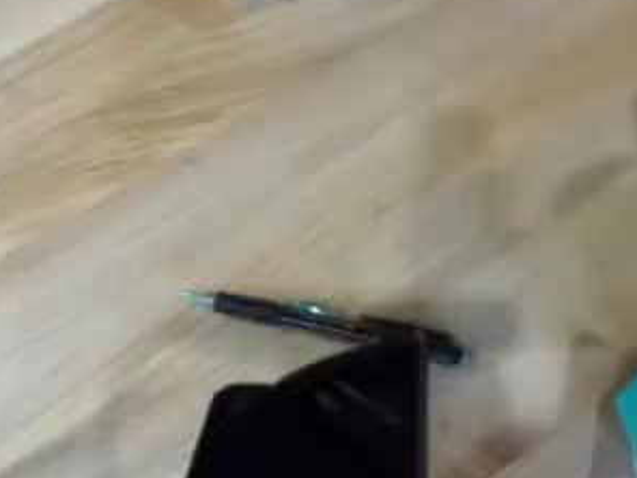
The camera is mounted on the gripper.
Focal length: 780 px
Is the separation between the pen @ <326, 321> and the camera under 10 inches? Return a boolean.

False

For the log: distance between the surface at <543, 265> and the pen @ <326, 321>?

4.7 inches

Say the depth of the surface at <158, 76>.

17.2 inches

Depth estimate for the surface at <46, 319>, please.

16.2 inches

